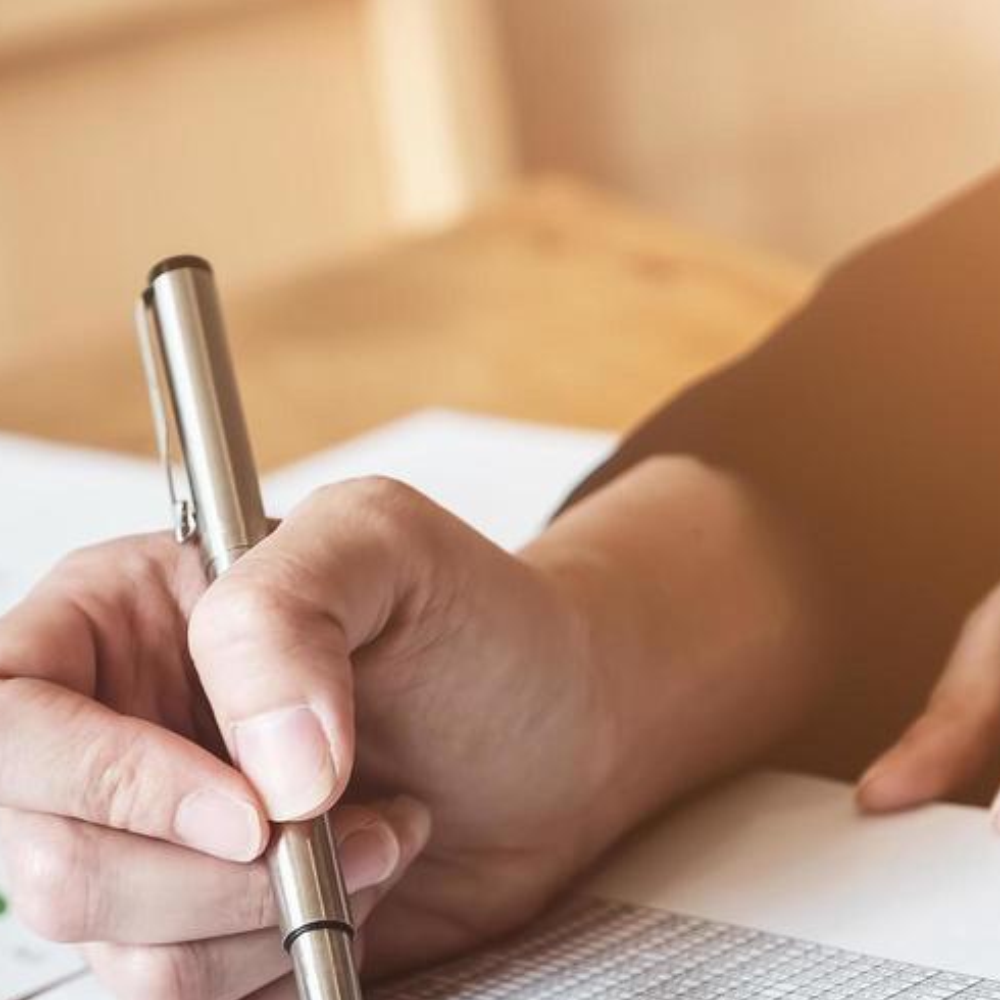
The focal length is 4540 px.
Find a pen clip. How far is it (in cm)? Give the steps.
Pixel: (164, 417)
Edges: (141, 292), (188, 541)
Span in the image = sqrt((188 - 141)^2 + (541 - 292)^2) = 253 px
Physical span ≈ 3.7 cm
Depth = focal length * physical span / span in the image = 4540 * 3.7 / 253 = 66.4 cm
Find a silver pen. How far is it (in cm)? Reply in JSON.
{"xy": [227, 537], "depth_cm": 64.6}
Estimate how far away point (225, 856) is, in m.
0.629
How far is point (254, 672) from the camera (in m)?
0.616
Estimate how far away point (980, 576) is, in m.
0.731
